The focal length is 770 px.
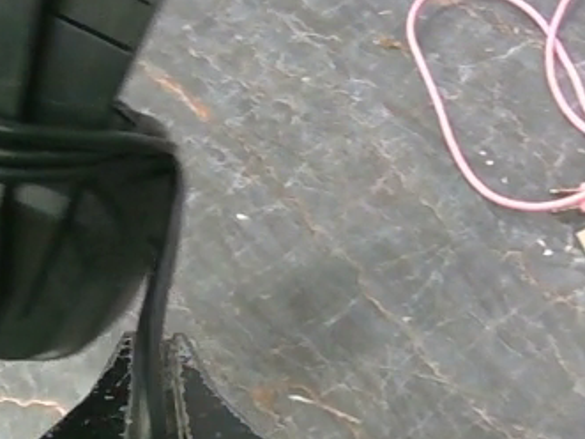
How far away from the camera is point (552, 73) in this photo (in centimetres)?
45.0

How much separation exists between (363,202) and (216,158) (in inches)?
3.54

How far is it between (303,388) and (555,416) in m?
0.106

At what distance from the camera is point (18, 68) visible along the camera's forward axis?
5.27 inches

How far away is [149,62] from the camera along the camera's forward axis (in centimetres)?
50.4

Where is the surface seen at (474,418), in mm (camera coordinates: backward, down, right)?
(-340, 86, 77)

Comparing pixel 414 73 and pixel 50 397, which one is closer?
pixel 50 397

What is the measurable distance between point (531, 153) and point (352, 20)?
0.149 meters

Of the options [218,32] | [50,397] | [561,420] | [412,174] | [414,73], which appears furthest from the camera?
[218,32]

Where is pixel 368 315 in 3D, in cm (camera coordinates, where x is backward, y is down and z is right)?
(-37.5, 4.6, 3.5)

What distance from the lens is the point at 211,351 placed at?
1.216ft

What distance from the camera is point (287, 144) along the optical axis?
44.7 cm

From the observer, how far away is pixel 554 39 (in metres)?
0.467

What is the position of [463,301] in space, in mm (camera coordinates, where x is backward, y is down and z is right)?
(-375, 39, 78)

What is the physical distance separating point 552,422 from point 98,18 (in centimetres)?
27.5

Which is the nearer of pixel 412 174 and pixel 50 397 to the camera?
pixel 50 397

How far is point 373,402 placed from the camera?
1.142ft

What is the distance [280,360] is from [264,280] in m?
0.046

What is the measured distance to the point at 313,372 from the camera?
35.9cm

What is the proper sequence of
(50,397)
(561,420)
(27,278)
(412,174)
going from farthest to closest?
(412,174) → (50,397) → (561,420) → (27,278)

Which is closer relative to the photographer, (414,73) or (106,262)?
(106,262)

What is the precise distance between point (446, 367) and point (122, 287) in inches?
8.58

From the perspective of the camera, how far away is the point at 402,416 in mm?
343
